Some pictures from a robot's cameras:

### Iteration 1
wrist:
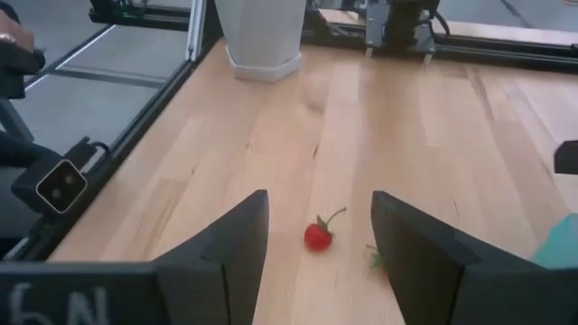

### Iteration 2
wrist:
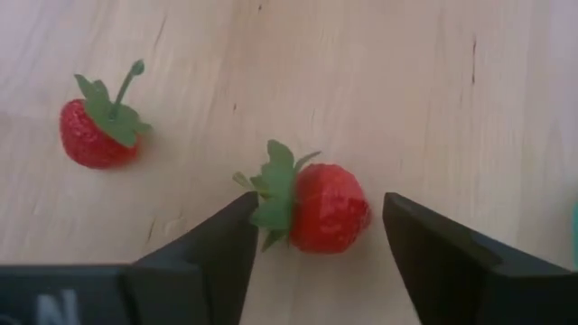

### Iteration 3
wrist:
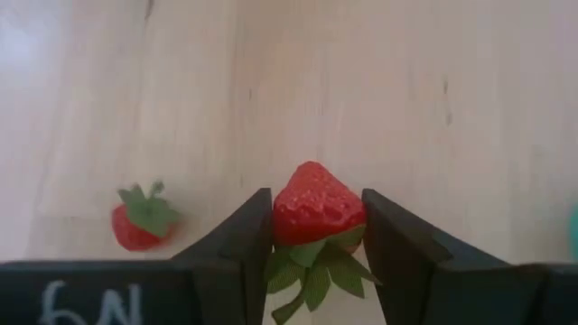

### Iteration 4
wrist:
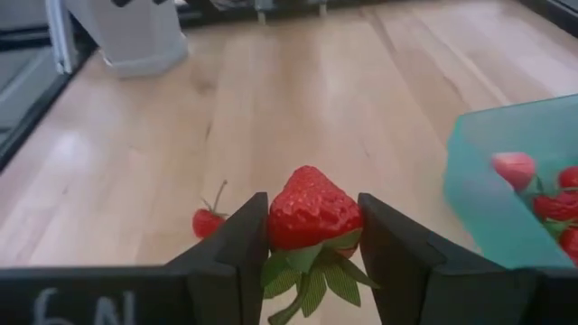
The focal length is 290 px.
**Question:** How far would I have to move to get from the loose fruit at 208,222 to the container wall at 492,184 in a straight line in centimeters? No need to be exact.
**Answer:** About 20 centimetres.

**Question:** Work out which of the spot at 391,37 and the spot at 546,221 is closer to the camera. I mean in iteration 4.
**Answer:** The spot at 546,221.

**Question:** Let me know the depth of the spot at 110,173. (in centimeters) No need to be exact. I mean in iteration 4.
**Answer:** About 30 centimetres.

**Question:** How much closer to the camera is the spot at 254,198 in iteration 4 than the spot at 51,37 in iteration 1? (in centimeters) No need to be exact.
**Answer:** 223 centimetres.

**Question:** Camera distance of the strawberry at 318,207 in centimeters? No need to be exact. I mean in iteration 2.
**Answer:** About 10 centimetres.

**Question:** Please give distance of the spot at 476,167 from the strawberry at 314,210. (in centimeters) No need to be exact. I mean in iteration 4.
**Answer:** About 16 centimetres.

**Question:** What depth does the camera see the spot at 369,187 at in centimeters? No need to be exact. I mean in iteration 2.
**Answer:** About 12 centimetres.

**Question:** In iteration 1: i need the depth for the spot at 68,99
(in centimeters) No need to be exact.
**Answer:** About 178 centimetres.

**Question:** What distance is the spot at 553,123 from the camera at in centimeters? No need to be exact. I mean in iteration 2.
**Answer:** About 14 centimetres.

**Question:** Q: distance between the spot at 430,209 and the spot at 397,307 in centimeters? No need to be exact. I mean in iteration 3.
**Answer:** About 8 centimetres.

